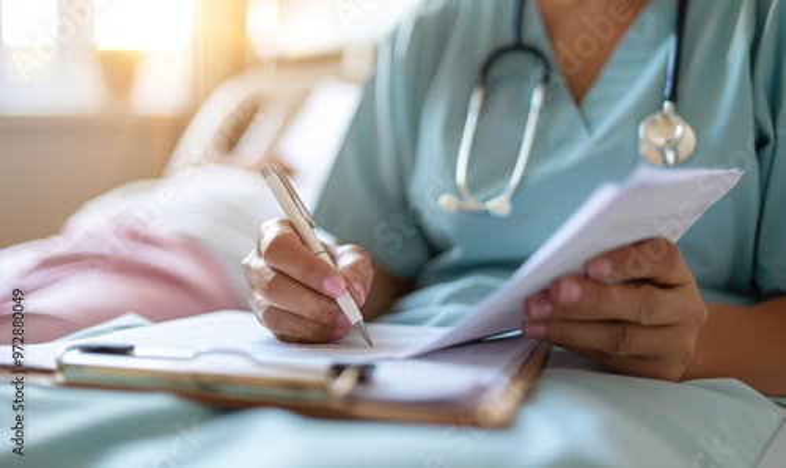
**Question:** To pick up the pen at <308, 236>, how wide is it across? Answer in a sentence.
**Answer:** Side to side, the width of the pen at <308, 236> is about 11 mm.

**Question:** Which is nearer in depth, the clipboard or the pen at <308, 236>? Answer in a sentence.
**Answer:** The clipboard and the pen at <308, 236> differ in depth, and the closer of them is the clipboard.

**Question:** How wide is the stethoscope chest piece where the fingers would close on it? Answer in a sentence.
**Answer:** The width across the stethoscope chest piece works out to 40 mm.

